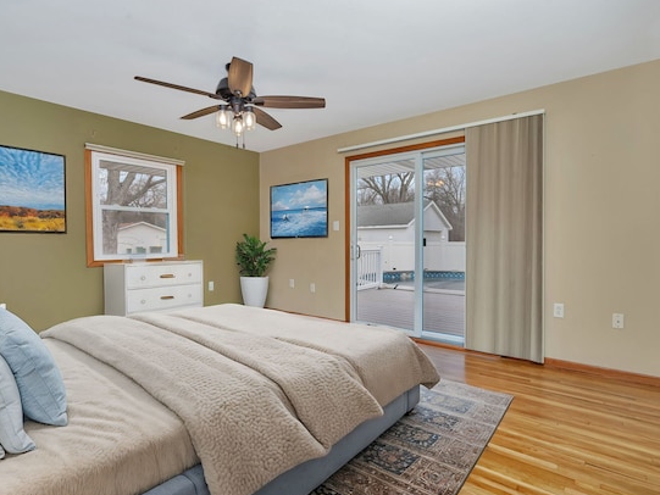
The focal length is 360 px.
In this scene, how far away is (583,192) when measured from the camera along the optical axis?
9.34 ft

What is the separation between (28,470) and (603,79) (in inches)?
154

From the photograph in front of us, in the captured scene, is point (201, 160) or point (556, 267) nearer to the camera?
point (556, 267)

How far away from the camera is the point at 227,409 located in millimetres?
1205

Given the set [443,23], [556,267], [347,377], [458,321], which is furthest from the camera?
[458,321]

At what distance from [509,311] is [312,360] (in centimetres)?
233

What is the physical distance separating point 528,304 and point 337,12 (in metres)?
2.70

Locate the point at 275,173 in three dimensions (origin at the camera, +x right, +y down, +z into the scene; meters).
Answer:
(-0.79, -1.08, 5.38)

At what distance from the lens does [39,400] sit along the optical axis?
3.66 feet

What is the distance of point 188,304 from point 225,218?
1383mm

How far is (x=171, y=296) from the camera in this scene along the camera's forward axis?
4.11 m

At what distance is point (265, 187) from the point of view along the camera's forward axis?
552 centimetres

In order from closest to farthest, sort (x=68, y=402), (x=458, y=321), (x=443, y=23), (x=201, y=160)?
(x=68, y=402) → (x=443, y=23) → (x=458, y=321) → (x=201, y=160)

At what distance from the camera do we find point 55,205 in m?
3.71

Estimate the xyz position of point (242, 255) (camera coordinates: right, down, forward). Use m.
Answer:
(-1.25, 0.11, 5.28)

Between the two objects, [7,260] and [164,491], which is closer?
[164,491]

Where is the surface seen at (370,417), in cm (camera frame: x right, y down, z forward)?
(18, 75, 159)

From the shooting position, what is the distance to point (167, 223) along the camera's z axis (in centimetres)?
461

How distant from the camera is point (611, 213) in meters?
2.72

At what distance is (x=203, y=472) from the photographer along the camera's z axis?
3.68ft

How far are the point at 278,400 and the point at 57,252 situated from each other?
3.52 metres

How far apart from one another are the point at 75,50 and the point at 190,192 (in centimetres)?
222

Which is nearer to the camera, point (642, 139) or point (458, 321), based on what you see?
point (642, 139)
